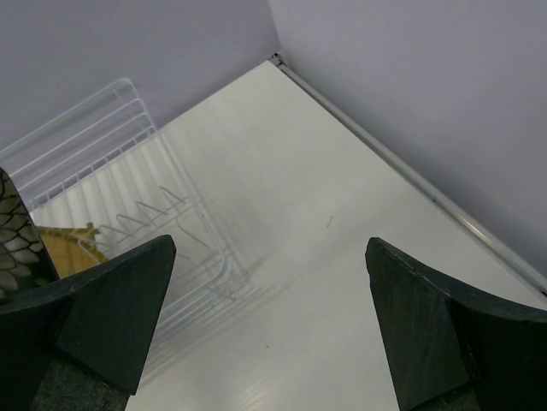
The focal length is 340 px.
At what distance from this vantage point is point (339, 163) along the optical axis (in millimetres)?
503

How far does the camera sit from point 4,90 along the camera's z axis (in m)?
0.457

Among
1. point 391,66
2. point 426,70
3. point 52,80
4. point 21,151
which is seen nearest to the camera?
point 426,70

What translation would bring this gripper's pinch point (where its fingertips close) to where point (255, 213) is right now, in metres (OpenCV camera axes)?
(-0.031, -0.004, 0.344)

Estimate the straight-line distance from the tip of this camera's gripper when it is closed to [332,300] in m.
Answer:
0.289

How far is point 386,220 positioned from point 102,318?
0.401m

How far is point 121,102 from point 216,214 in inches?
9.94

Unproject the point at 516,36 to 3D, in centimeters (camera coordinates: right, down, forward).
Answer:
(19.3, -13.7, 27.1)

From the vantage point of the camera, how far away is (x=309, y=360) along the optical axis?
38.6 centimetres

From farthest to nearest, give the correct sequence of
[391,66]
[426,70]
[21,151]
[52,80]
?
1. [21,151]
2. [52,80]
3. [391,66]
4. [426,70]

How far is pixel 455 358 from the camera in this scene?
7.3cm

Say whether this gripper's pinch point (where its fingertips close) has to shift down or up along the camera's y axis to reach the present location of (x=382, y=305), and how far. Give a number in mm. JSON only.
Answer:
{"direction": "down", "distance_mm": 19}

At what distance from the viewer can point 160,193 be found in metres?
0.549

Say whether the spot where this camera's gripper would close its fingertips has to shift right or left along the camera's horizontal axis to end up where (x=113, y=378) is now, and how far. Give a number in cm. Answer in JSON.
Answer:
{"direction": "left", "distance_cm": 4.5}

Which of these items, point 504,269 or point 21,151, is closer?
point 504,269

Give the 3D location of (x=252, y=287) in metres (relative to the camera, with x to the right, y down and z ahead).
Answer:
(-0.037, 0.109, 0.441)

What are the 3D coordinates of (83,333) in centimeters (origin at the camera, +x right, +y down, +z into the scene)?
(-5.0, 3.3, 8.4)

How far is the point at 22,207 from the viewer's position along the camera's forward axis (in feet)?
0.974

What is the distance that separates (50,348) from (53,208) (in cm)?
62.1

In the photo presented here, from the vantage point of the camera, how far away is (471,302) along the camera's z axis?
0.077 m

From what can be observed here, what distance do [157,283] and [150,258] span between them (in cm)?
1.2

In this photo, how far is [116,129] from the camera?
57.8cm

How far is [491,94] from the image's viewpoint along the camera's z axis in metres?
0.323

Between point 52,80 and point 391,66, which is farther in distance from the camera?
point 52,80

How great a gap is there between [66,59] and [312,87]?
384 mm

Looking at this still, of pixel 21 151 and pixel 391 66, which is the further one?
pixel 21 151

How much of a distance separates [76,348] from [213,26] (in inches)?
22.60
